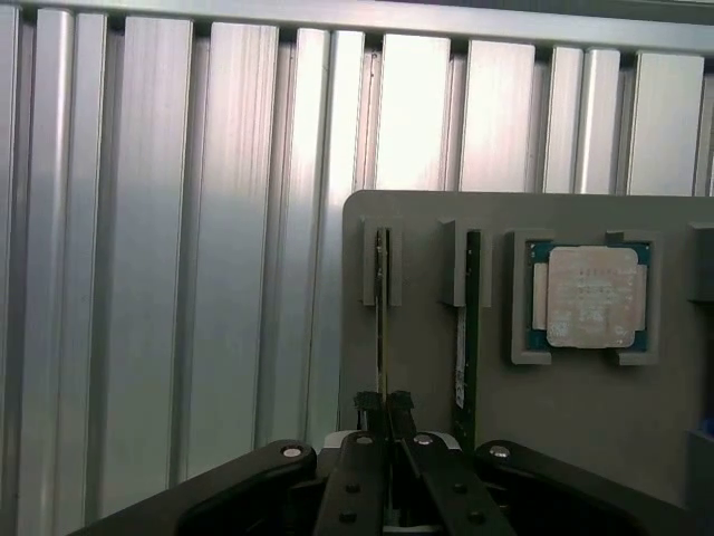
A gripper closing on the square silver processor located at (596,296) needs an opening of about 42 mm.
